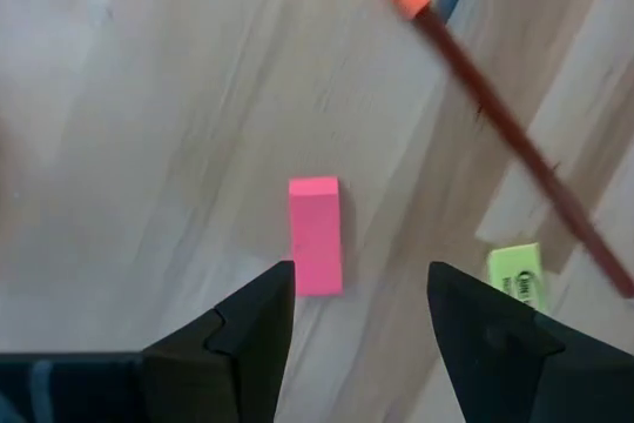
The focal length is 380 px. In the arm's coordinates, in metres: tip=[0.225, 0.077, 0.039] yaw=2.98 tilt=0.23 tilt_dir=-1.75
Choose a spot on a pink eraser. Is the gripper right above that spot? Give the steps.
Pink eraser: pixel (314, 192)
Going straight down, the gripper lands at: (357, 242)
Gap right in the image: about -0.019 m
Gap up in the image: about 0.022 m
Image right, in the arm's axes = (cos(yaw), sin(yaw)) = (cos(2.98), sin(2.98)) = (-0.987, 0.161)
Image up, in the arm's axes = (-sin(yaw), cos(yaw)) = (-0.161, -0.987)
Move = gap right * image right + gap up * image up = -0.019 * (-0.987, 0.161) + 0.022 * (-0.161, -0.987) = (0.015, -0.025) m
Target = tip + move = (0.225, 0.077) + (0.015, -0.025) = (0.240, 0.052) m
Distance to move = sqrt(0.015^2 + (-0.025)^2) = 0.029 m
Lined up (within 0.02 m)? 0.029 >= 0.02, so no
